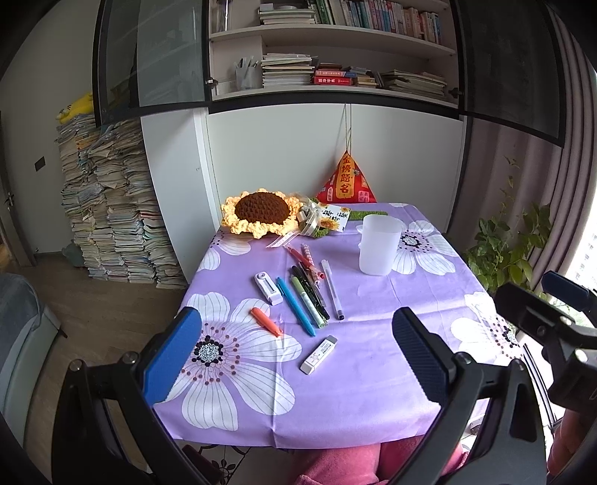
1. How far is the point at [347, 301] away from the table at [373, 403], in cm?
18 cm
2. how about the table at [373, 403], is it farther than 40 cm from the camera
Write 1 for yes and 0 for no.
0
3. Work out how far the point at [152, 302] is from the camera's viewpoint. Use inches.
41 in
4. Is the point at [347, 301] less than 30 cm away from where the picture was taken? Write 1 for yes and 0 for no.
0
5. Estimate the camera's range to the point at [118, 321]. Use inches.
36 in
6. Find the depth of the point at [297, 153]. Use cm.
78 cm
